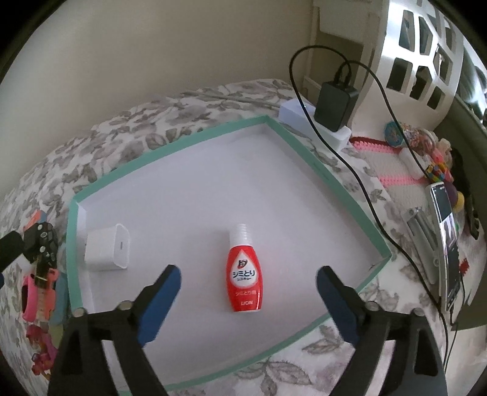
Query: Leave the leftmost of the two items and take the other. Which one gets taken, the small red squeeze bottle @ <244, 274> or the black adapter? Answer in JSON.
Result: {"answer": "the black adapter"}
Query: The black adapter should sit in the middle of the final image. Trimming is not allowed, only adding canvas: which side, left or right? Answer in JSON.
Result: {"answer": "right"}
